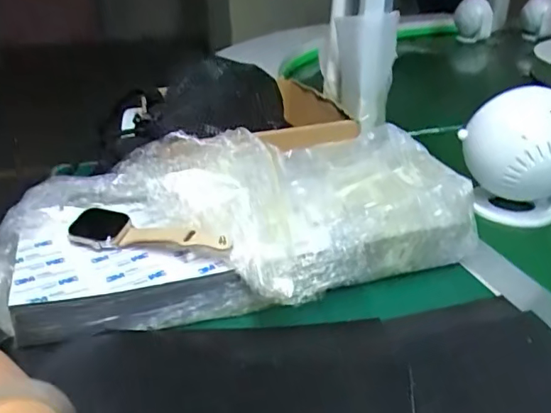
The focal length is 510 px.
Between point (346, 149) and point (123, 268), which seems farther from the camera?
point (346, 149)

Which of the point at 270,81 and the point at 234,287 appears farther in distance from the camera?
the point at 270,81

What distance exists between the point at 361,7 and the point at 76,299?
42.0 centimetres

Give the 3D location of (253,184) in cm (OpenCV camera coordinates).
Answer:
(-1.7, -1.7, 39.7)

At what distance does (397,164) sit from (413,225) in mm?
67

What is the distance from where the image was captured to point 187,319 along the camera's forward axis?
36.0 centimetres

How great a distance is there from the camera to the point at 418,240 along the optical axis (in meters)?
0.391

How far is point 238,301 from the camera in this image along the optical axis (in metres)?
0.365

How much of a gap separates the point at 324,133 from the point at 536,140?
0.622ft

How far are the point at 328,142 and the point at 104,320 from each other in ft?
0.835

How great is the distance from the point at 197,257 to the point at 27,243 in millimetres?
128

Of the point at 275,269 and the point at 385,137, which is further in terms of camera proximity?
the point at 385,137

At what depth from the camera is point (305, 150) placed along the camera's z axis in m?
0.475

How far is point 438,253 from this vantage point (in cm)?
40.5

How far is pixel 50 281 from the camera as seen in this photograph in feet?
1.129

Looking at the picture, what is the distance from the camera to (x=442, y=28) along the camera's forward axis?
171.9cm

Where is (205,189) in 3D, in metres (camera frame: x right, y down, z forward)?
(-0.056, -0.013, 0.406)

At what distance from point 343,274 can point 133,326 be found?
148 mm

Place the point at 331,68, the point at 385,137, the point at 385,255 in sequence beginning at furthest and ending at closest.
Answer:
the point at 331,68, the point at 385,137, the point at 385,255

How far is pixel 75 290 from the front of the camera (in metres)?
0.334

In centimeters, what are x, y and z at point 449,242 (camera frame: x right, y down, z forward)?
(14.0, 2.9, 40.9)

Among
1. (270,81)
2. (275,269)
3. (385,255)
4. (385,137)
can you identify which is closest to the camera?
(275,269)

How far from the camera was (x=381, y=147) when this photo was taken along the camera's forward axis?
47.4cm
